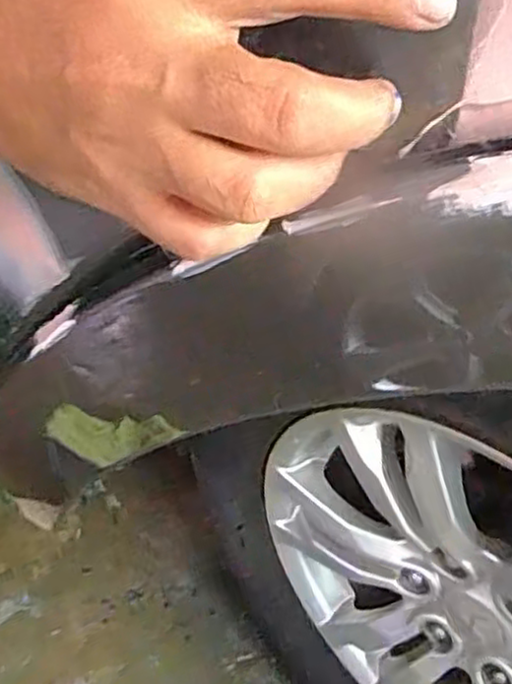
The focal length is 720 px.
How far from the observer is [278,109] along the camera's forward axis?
0.617ft

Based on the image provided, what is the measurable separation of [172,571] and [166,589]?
0.086ft

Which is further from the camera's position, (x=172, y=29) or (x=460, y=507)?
(x=460, y=507)

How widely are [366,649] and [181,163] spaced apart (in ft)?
2.473

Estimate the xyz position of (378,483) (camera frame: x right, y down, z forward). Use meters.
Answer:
(0.107, 0.122, 0.614)

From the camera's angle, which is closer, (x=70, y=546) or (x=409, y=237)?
(x=409, y=237)

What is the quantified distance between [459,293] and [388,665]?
1.448 ft

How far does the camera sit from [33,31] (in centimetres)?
20.3

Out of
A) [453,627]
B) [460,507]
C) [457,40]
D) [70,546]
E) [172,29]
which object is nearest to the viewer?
[172,29]

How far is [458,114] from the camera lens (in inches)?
8.93

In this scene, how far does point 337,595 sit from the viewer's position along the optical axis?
0.831 m

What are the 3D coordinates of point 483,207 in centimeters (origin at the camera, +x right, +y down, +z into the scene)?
(7.2, -4.2, 22.0)

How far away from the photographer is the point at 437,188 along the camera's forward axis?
22.4cm

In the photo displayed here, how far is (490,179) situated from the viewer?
8.52 inches

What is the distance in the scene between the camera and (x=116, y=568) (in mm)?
1019

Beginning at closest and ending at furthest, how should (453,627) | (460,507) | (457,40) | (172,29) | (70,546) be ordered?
(172,29) < (457,40) < (460,507) < (453,627) < (70,546)

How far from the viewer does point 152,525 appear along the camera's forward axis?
1053mm

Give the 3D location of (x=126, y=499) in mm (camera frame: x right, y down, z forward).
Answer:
(-184, 228, 1068)

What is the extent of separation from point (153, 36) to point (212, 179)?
3.9cm

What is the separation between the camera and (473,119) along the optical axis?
0.225 meters

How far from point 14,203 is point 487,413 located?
302 millimetres

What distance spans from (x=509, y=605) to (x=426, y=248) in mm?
336
